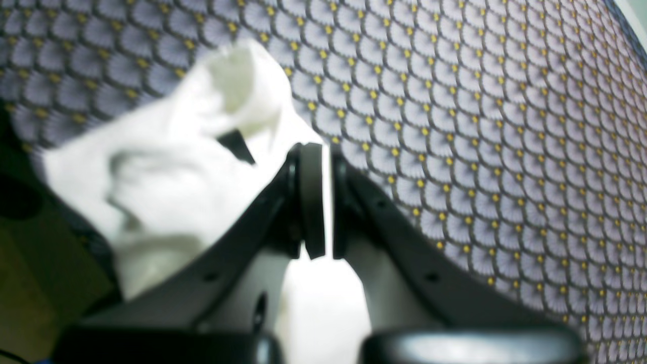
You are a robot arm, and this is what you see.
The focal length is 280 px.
Operator: Where in the image can you see the small black tag?
Robot: x=237, y=146
Operator: depth from camera for the spot at pixel x=563, y=147
Measure in metres.
Robot: 0.300
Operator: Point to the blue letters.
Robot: not in view
Operator: depth from camera for the spot at pixel x=571, y=249
Measure in metres.
Robot: 0.280
